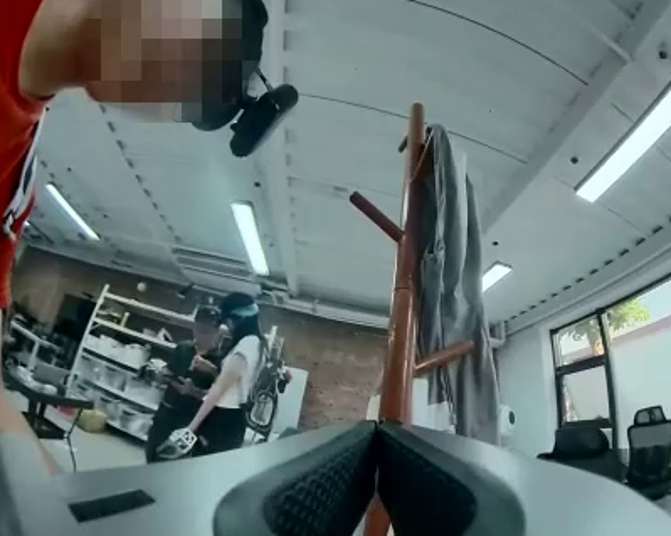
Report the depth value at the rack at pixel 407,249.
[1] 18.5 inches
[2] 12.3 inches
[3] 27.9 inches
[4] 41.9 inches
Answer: [2] 12.3 inches
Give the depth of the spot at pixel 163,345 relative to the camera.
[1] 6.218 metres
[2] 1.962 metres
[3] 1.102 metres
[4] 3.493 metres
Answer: [4] 3.493 metres
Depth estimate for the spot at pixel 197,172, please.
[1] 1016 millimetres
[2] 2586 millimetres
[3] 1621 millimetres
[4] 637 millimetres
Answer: [2] 2586 millimetres
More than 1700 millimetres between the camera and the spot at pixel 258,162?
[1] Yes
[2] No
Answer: [1] Yes
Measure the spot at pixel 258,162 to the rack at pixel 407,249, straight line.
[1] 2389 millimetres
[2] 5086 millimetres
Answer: [1] 2389 millimetres
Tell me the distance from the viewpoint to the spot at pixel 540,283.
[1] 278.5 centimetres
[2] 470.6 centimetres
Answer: [1] 278.5 centimetres
